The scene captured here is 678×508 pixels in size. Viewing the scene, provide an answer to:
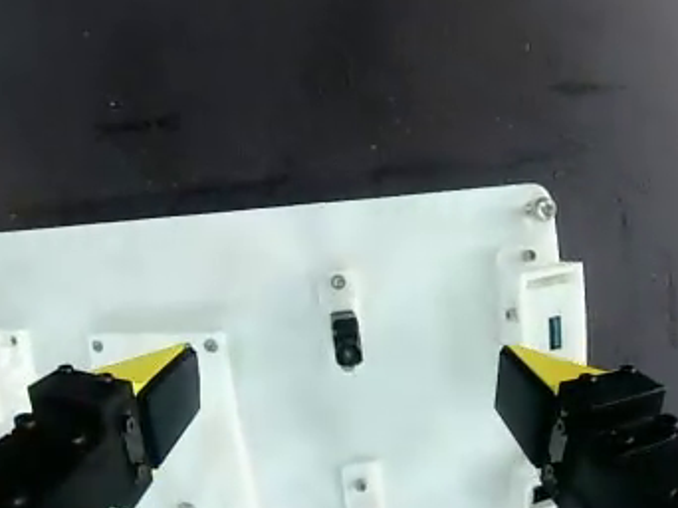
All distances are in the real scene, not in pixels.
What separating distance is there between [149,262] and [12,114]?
0.115 m

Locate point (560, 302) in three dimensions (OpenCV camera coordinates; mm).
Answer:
(80, 20, 138)

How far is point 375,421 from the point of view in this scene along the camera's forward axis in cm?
15.7

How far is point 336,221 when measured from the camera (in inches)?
6.13

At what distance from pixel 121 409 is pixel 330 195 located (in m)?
0.114

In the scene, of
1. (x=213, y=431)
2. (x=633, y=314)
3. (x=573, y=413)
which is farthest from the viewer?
(x=633, y=314)

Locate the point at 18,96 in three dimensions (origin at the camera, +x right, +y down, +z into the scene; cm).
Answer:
(-16.5, -7.3, 15.6)

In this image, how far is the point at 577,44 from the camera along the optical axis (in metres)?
0.167

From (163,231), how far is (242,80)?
0.228ft

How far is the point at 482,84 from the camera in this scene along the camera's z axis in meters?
0.165

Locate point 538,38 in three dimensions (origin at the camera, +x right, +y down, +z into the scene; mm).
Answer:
(96, -102, 166)

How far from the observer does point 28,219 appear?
15.7 centimetres

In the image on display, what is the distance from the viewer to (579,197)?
167mm

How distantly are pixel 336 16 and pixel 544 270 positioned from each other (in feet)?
0.446

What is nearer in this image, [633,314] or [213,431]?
[213,431]

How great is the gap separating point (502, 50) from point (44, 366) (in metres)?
0.254

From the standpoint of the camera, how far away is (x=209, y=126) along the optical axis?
16.1 cm

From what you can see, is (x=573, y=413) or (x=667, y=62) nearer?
(x=573, y=413)

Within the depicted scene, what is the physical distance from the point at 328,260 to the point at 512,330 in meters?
0.074

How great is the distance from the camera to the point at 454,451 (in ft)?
0.520

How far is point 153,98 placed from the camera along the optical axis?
0.160 meters

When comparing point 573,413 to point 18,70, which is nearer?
point 573,413

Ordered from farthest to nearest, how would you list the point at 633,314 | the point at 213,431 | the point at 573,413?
the point at 633,314 > the point at 213,431 > the point at 573,413
